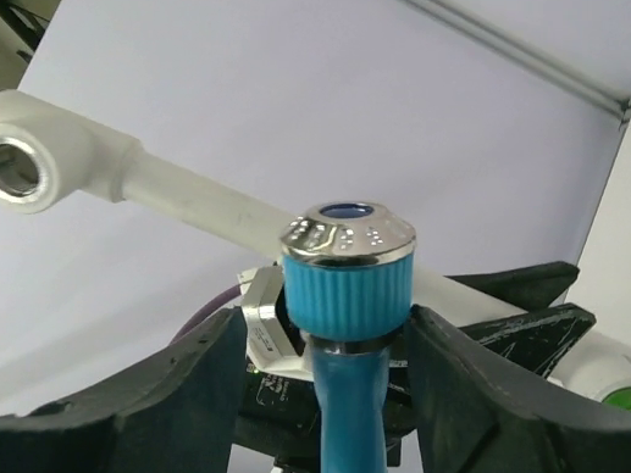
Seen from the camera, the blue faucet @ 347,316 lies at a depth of 0.126 metres.
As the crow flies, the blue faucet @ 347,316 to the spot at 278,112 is 0.702 metres.
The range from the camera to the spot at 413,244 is 0.131 metres.
